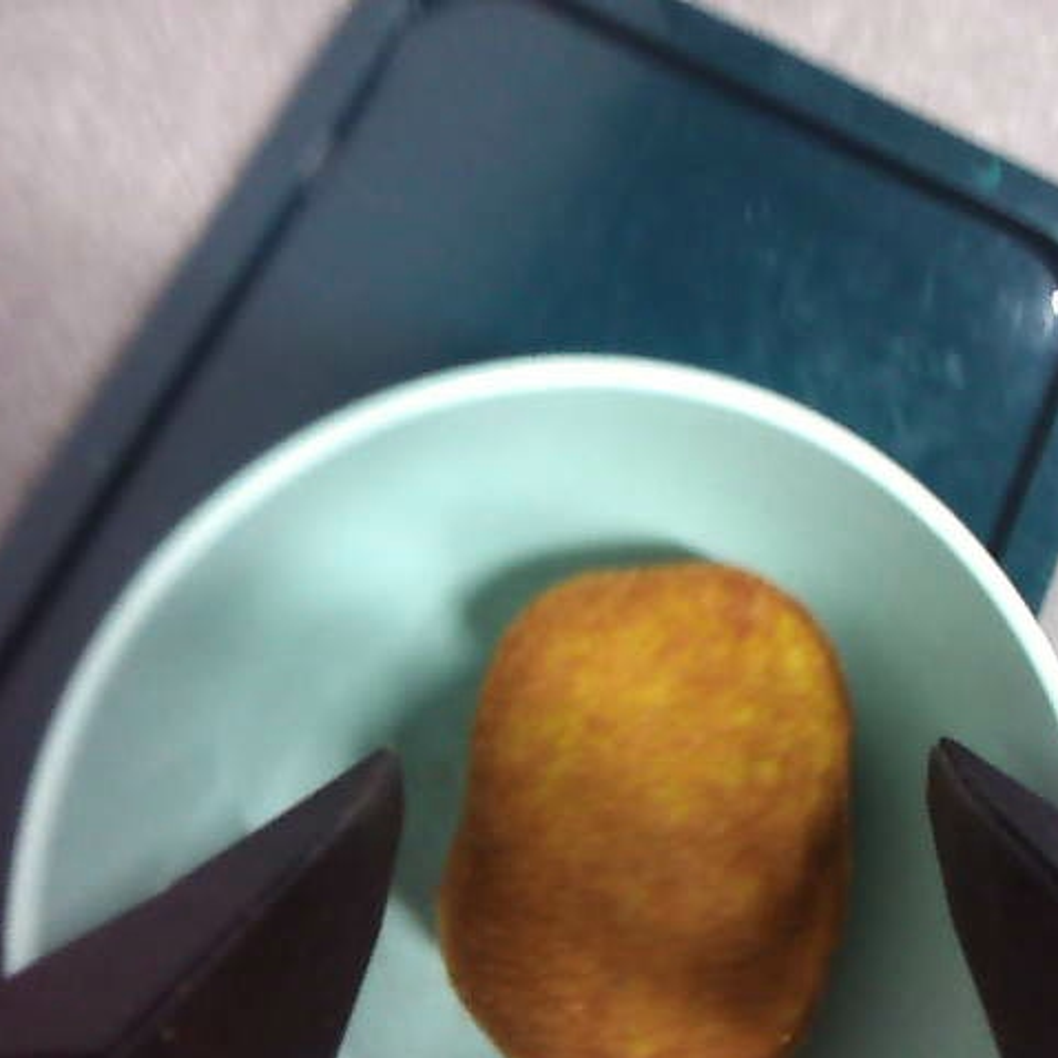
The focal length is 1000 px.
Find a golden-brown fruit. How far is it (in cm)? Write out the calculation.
Location: (654, 808)
Opposite edges: (461, 811), (851, 811)
Span in the image = 851 - 461 = 390 px
Real span: about 4.7 cm
Distance from the camera = focal length * real span / span in the image = 1000 * 4.7 / 390 = 12.1 cm
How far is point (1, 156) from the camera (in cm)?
18.3
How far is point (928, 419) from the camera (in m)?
0.188
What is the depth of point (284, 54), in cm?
19.4
